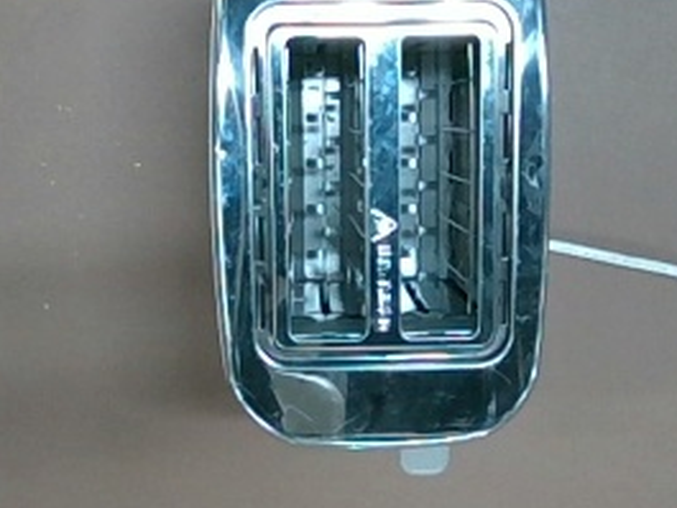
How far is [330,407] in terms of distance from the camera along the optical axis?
464 mm

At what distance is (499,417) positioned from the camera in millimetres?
472

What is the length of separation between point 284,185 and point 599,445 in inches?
13.01

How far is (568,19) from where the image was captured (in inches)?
24.55

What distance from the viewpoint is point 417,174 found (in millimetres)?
467

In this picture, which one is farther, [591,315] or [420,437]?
[591,315]

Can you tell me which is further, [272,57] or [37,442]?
[37,442]

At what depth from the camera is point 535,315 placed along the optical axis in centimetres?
46.9

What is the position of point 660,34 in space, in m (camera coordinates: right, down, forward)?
(0.203, -0.138, 0.627)

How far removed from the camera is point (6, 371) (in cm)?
64.2

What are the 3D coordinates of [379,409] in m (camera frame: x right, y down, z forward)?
(0.019, 0.073, 0.466)

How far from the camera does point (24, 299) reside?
636 mm

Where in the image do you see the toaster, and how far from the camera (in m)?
(384, 208), 0.458 m

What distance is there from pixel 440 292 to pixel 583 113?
0.213 metres

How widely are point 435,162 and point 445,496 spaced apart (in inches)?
11.29

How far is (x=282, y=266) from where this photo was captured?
1.501 ft

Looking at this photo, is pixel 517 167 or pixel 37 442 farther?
pixel 37 442

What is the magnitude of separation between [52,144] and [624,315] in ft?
1.265
